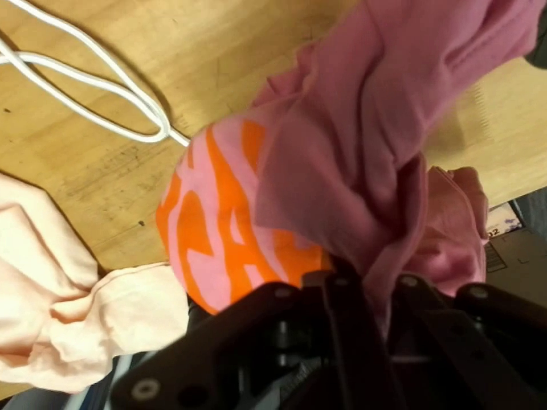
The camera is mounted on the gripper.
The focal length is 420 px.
What distance separates the spot at (139, 339) from the camera in millimeters? A rough figure will do.

Approx. 484 millimeters.

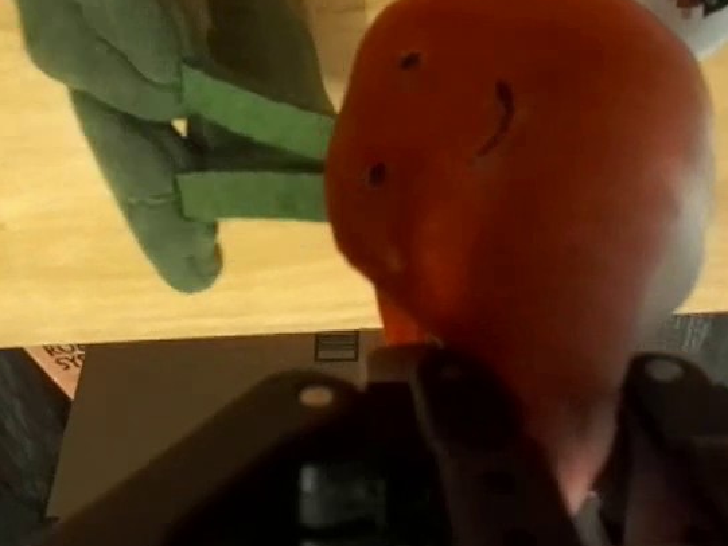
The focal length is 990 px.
What distance separates the spot at (349, 346) from the camera in millimeters? A rough figure will do.

Approx. 885 millimeters.

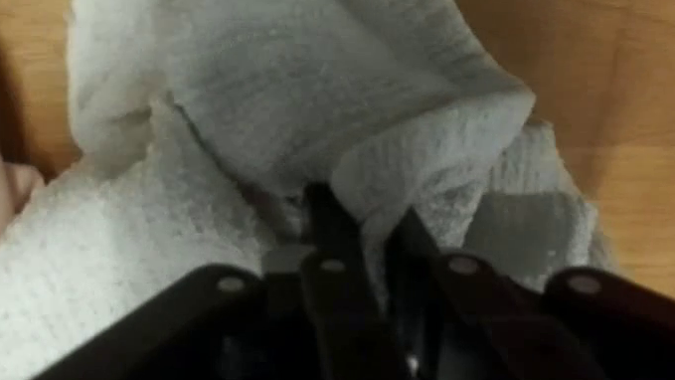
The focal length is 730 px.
What distance separates the spot at (16, 330) from the camera in millimeters? A rough figure will do.

Approx. 169 millimeters.

